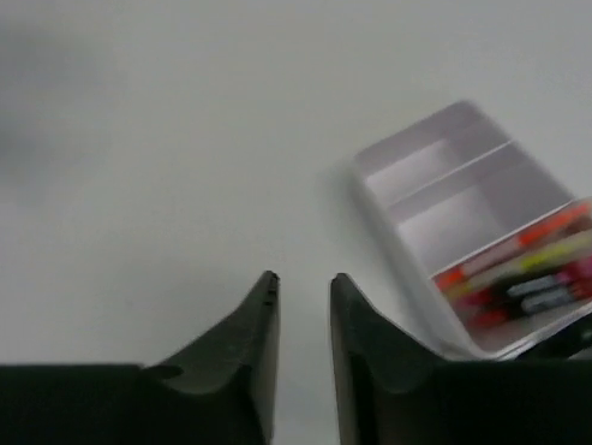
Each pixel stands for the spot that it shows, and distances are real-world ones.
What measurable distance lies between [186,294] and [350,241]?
0.448 feet

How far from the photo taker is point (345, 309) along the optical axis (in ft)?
0.355

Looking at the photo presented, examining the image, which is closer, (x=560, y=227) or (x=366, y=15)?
(x=560, y=227)

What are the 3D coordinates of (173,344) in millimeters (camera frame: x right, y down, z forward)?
(-95, 95, 373)

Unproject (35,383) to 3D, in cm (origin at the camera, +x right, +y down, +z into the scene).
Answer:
(-1.9, 1.1, 3.4)

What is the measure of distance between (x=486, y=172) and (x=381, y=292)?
12.0cm

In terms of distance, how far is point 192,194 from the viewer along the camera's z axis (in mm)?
397

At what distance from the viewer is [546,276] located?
0.807 feet

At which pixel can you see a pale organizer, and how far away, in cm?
(449, 176), 29.8 cm

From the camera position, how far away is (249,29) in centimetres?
42.4

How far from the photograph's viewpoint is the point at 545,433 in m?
0.031

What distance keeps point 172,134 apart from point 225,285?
141 millimetres

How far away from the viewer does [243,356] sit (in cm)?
8.3

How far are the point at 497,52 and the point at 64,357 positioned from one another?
436 mm

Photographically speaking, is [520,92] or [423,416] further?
[520,92]

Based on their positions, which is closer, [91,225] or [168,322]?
[168,322]

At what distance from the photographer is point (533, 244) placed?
255mm

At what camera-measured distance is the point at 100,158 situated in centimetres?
41.5
